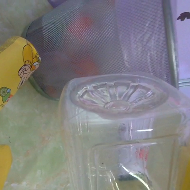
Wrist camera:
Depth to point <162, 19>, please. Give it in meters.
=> 0.181 m
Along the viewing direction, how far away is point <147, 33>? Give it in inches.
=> 7.6 in
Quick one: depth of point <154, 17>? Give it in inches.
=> 7.2 in
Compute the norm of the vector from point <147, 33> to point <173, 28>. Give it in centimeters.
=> 2.8 cm
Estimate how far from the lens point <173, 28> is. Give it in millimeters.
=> 181 mm
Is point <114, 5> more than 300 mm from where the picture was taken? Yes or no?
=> no
